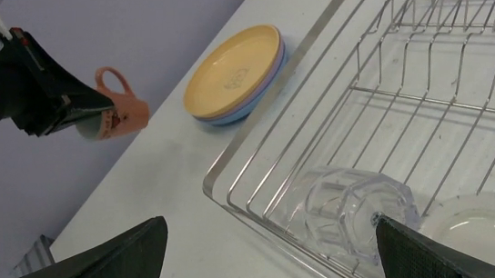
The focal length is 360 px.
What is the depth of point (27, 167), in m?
0.668
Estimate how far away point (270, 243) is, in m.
0.415
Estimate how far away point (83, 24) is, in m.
0.656
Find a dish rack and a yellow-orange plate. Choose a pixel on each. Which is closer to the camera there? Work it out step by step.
Dish rack: pixel (429, 93), depth ≈ 40.5 cm
Yellow-orange plate: pixel (233, 70), depth ≈ 62.1 cm
Comparison: 40.5 < 62.1
Closer: dish rack
